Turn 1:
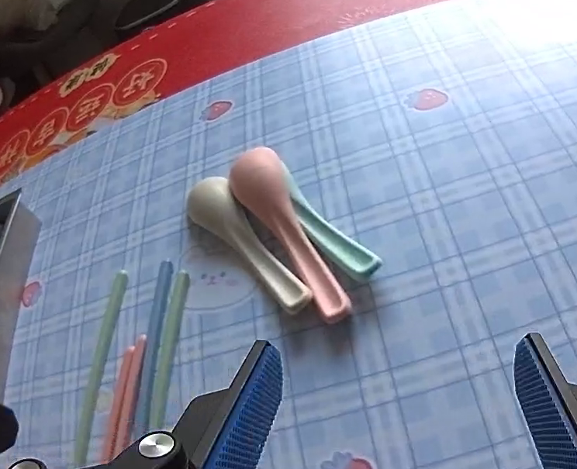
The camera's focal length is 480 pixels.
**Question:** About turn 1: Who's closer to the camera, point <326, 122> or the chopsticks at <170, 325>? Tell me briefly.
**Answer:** I'd say the chopsticks at <170, 325>.

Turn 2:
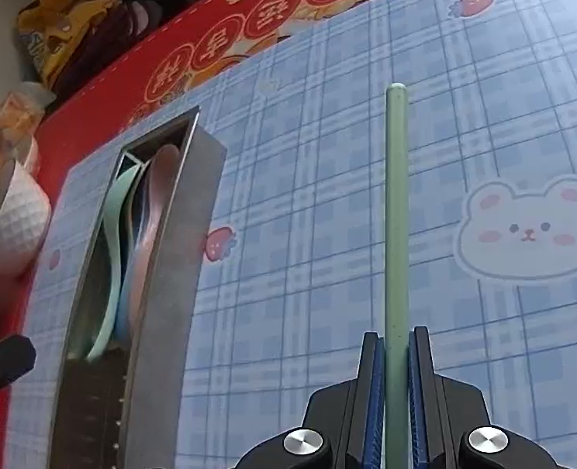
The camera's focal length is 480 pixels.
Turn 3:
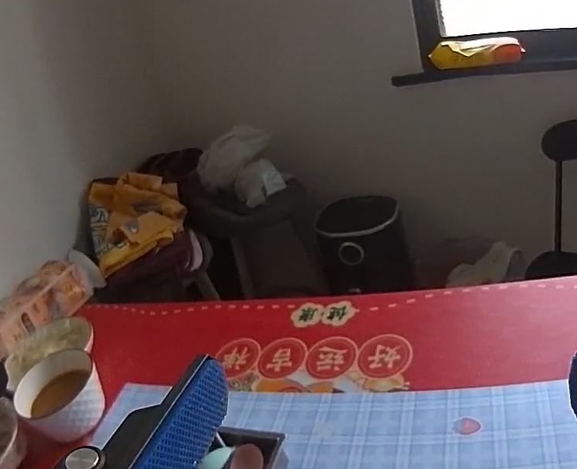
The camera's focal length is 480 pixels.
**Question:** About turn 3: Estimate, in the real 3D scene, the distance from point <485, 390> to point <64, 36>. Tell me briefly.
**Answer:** Around 1247 millimeters.

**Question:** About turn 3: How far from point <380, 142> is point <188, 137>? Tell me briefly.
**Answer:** Straight line: 614 millimeters.

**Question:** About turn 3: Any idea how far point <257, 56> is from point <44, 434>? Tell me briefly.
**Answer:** Estimated: 1110 millimeters.

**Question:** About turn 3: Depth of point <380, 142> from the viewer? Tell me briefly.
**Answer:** Somewhere near 1318 millimeters.

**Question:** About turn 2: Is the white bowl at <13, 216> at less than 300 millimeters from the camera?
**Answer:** no

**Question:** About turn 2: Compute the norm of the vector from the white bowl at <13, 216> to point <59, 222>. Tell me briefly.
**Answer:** Looks like 57 millimeters.

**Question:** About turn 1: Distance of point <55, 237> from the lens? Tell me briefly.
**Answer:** Estimated at 392 millimeters.

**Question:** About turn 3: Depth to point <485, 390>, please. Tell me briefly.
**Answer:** It's 492 millimeters away.

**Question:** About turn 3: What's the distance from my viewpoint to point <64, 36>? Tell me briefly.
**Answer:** It's 1104 millimeters away.

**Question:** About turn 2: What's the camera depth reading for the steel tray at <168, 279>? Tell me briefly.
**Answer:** 275 millimeters.

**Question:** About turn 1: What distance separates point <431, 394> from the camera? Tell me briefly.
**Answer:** It's roughly 204 millimeters from the lens.

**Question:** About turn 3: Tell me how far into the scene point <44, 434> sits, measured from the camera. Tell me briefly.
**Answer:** About 578 millimeters.

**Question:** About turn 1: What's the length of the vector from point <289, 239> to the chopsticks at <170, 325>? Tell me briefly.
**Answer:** Looks like 89 millimeters.

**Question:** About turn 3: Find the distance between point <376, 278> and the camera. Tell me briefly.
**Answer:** Roughly 1267 millimeters from the viewpoint.

